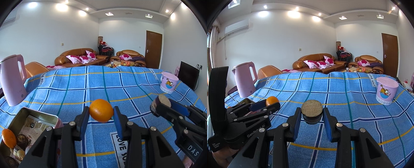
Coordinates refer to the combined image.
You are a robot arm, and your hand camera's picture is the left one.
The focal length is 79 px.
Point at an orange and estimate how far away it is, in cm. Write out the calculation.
Location: (101, 110)
Edges: (93, 119), (108, 102)
Apparent size = √((108 − 93)² + (119 − 102)²) = 23 px
Actual size ≈ 3.4 cm
Depth = focal length × actual size ÷ apparent size = 79 × 3.4 ÷ 23 = 11.7 cm
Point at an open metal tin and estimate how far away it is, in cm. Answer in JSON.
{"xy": [39, 115], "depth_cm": 14.8}
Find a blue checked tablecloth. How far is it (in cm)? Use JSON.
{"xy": [77, 93], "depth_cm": 28.8}
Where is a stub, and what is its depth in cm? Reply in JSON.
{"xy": [164, 100], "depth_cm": 10.1}
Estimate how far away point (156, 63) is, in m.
3.282
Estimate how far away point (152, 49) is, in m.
3.071
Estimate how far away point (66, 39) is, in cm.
219.6
